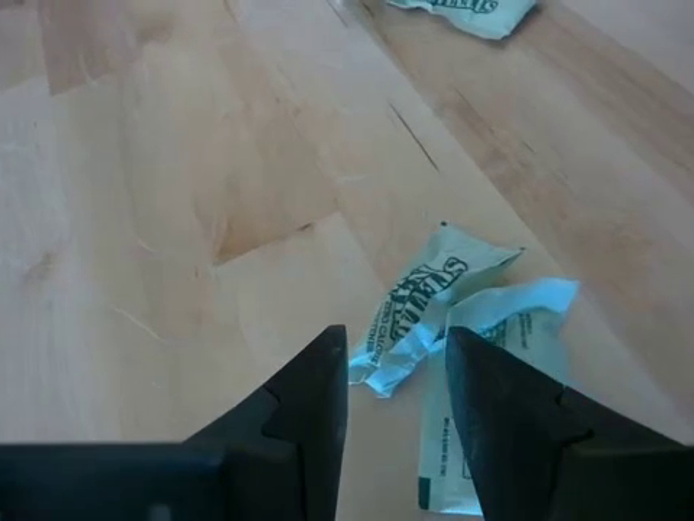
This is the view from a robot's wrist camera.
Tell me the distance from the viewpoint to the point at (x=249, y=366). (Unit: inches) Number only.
5.0
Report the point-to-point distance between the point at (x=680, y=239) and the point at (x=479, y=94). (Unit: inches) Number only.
3.1
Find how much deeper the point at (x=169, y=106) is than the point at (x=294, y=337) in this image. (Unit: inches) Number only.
2.3
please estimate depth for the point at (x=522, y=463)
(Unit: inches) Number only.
2.6
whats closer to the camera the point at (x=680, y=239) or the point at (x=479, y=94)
point at (x=680, y=239)
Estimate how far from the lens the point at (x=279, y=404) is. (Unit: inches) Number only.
2.7
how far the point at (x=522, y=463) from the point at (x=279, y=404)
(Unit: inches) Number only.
1.4
